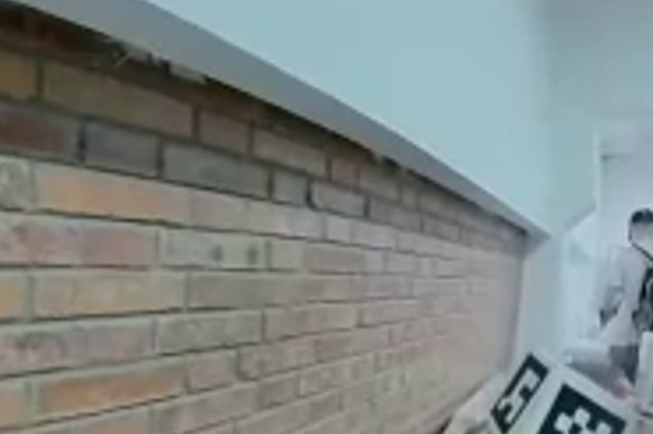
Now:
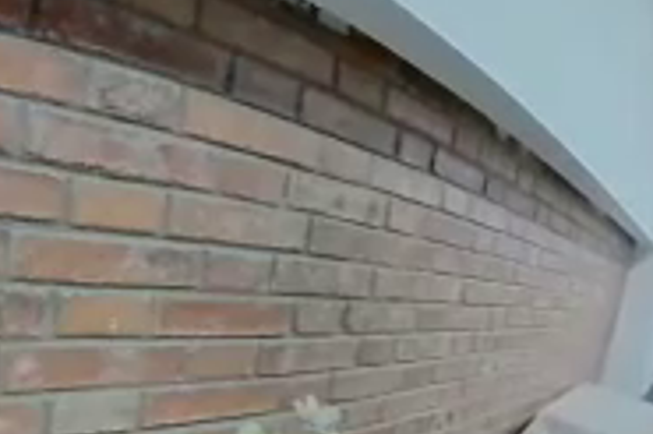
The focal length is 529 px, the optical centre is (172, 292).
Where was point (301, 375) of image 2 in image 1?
[201, 431]
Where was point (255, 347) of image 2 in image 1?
[147, 413]
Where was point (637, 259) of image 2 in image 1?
[530, 248]
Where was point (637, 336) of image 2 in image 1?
[541, 321]
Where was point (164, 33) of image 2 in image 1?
[3, 109]
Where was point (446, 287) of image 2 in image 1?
[340, 315]
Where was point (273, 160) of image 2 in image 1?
[139, 222]
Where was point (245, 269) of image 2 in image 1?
[123, 338]
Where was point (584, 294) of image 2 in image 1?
[482, 292]
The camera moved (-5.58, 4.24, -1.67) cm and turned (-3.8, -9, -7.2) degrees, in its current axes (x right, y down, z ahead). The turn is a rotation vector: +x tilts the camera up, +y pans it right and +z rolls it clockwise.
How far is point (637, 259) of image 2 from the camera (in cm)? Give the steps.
Match in image 1: (530, 248)
Lens distortion: too large to triangulate
Depth ≈ 218.3 cm
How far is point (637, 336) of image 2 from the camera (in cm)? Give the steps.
Match in image 1: (541, 321)
Lens distortion: too large to triangulate
Depth ≈ 217.1 cm
